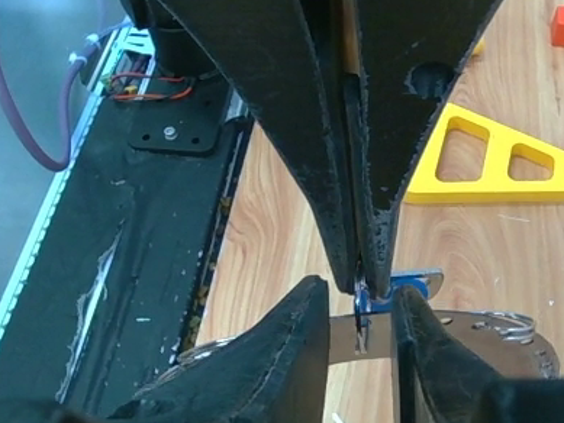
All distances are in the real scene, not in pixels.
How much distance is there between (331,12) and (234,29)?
15mm

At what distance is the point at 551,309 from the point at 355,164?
0.339 m

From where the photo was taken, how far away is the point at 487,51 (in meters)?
0.539

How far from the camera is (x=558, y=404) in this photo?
3.1 cm

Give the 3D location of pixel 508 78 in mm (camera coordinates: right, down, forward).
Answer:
(197, -116, 520)

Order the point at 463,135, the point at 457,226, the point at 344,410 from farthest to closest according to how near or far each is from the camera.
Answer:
the point at 463,135 → the point at 457,226 → the point at 344,410

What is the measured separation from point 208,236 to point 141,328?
3.13 inches

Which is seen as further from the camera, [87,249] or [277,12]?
[87,249]

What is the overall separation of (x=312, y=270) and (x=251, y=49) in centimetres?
35.9

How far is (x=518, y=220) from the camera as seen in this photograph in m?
0.443

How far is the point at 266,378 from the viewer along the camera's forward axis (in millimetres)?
90

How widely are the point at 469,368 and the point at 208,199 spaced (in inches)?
16.20

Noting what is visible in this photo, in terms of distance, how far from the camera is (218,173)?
1.640 feet

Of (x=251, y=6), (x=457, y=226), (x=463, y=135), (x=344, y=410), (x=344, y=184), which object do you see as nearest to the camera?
(x=251, y=6)

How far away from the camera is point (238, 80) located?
10.2cm

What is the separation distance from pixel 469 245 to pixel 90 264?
0.889 ft

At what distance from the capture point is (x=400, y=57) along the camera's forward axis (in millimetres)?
91

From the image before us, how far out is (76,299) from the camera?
0.454m

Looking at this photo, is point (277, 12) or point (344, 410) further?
point (344, 410)

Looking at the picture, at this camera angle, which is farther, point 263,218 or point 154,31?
point 154,31

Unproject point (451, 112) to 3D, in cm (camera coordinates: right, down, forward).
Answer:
(13.7, -8.0, 48.8)

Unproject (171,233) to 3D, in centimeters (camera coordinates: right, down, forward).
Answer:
(-7.8, 1.7, 47.4)

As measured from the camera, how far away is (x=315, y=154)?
11.7cm
